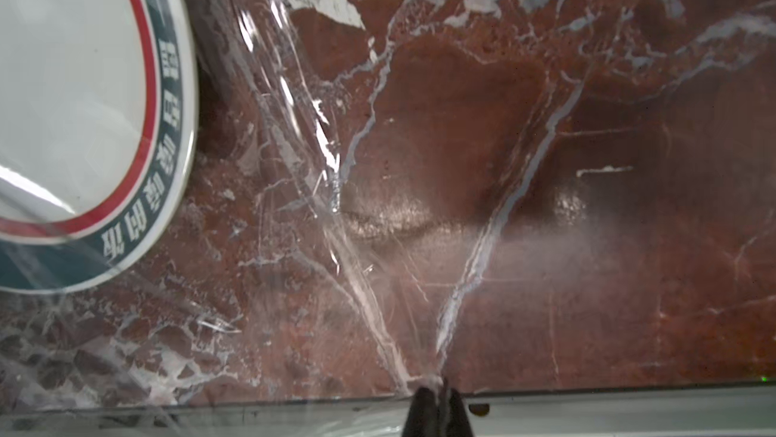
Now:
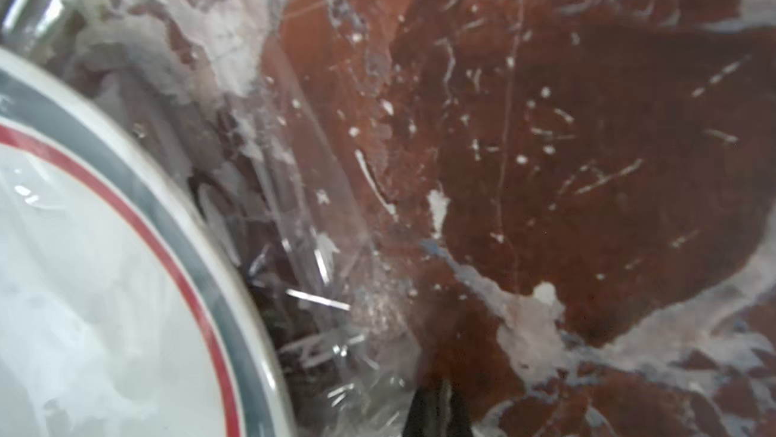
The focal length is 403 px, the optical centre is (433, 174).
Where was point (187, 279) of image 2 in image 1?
out of view
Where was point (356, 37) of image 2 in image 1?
out of view
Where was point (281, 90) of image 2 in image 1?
out of view
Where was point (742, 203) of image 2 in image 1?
out of view
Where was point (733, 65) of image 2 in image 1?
out of view
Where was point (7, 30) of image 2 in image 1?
out of view
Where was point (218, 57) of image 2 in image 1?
out of view
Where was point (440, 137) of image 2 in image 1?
out of view
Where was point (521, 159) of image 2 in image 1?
out of view
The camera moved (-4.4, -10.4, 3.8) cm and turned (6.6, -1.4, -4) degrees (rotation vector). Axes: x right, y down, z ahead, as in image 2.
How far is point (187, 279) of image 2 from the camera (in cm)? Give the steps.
In image 1: out of view, so can't triangulate
Depth: about 9.5 cm
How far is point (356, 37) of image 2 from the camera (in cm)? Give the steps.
In image 1: out of view, so can't triangulate
Depth: about 8.7 cm
